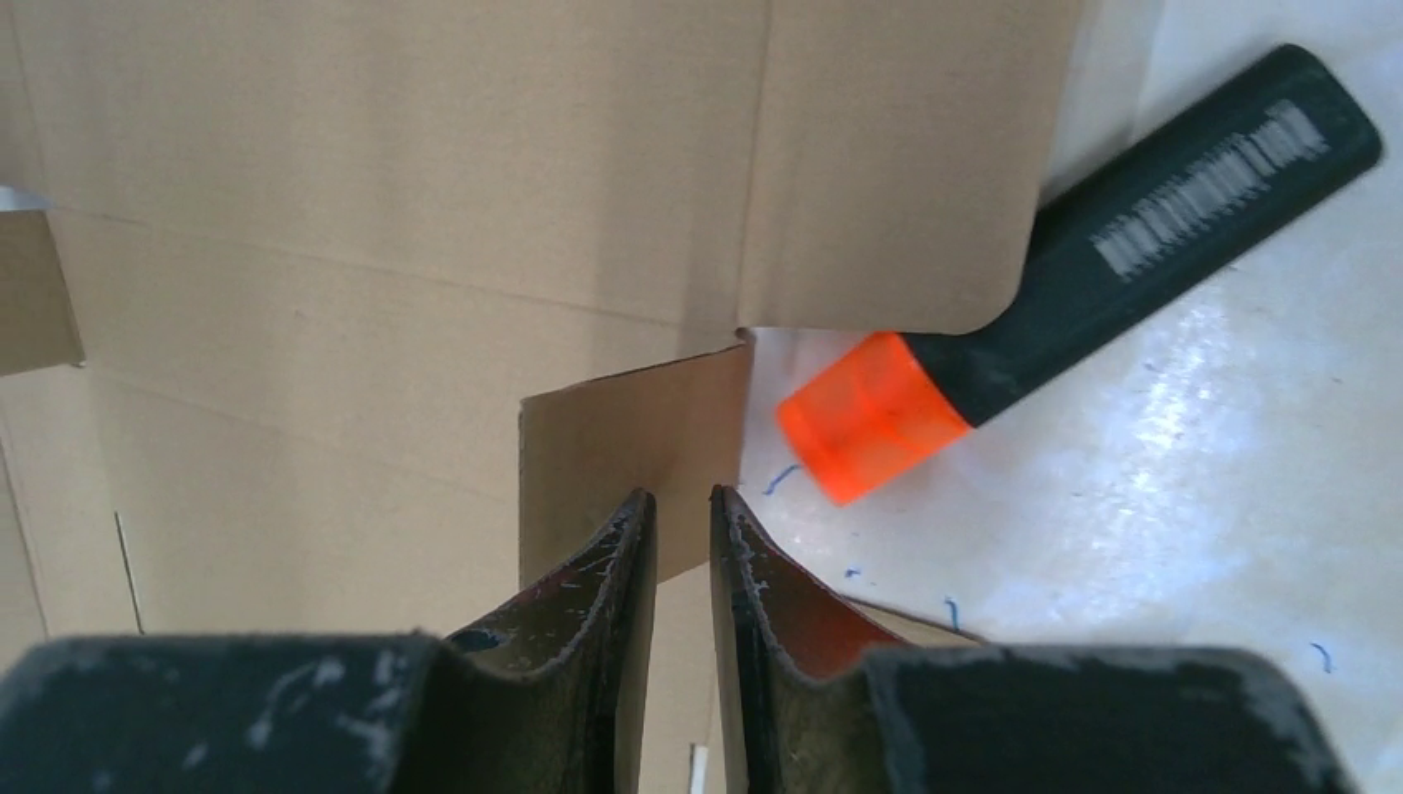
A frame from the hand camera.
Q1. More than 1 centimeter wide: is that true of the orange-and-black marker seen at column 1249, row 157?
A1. yep

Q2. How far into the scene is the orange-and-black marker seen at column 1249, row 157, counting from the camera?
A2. 4.3 inches

